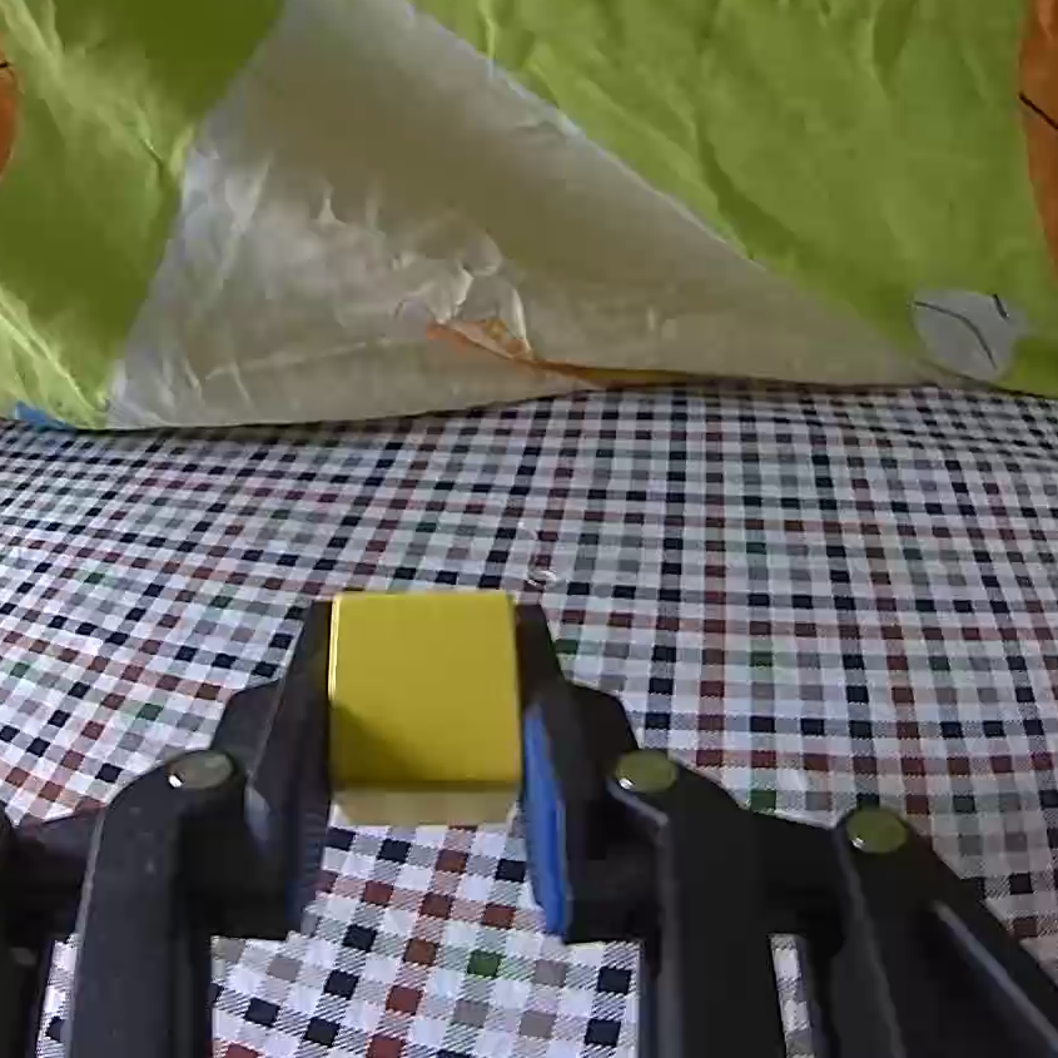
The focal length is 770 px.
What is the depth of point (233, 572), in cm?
25.5
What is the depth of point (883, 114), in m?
0.204
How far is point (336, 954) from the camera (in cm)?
13.8
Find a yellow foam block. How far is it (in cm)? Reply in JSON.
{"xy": [421, 665], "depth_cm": 9.4}
